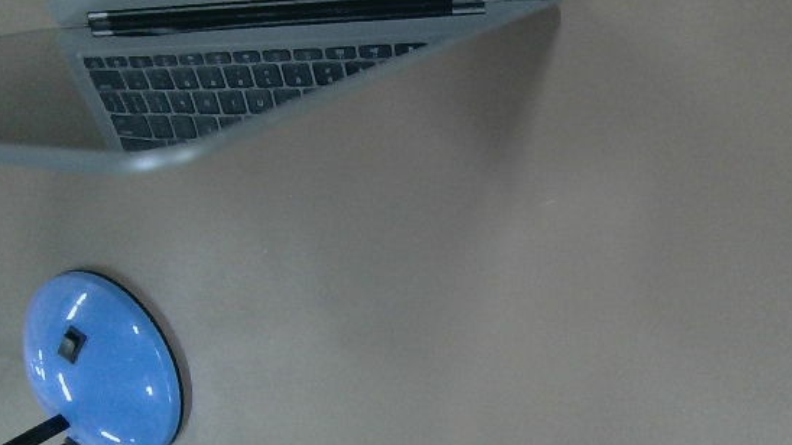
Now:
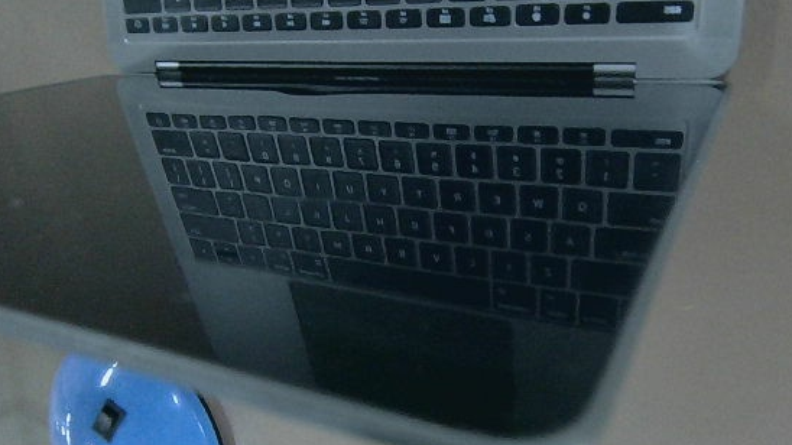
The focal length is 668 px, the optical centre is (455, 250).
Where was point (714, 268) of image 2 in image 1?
[567, 165]
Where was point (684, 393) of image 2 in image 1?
[553, 280]
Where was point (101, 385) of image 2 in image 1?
[68, 318]
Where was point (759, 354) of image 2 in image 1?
[610, 239]
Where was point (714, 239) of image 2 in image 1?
[565, 139]
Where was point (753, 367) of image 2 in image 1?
[606, 252]
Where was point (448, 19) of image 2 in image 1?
out of view
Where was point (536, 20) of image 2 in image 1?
out of view
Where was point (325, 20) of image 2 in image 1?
out of view
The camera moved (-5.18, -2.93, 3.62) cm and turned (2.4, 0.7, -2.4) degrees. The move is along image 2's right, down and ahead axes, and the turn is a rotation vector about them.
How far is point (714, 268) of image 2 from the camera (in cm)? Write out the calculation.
Same point in image 1: (567, 165)
Lens distortion: small
Without the rotation = (567, 165) rotated by (-2.4, -0.7, 2.4) degrees = (561, 198)
Parallax in x = 561 - 714 = -153 px
Pixels from centre = 561 - 455 = 106 px
Depth = (focal length * move right - pixels from centre * move ahead) / parallax = (668 * (-5.18) - 106 * 3.62) / (-153) = (-3460.24 - 383.72) / (-153) = -3843.96 / (-153) = 25.1 cm
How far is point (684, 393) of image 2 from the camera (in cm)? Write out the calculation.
Same point in image 1: (553, 280)
Lens distortion: small
Without the rotation = (553, 280) rotated by (-2.4, -0.7, 2.4) degrees = (543, 312)
Parallax in x = 543 - 684 = -141 px
Pixels from centre = 543 - 455 = 88 px
Depth = (focal length * move right - pixels from centre * move ahead) / parallax = (668 * (-5.18) - 88 * 3.62) / (-141) = (-3460.24 - 318.56) / (-141) = -3778.8 / (-141) = 26.8 cm
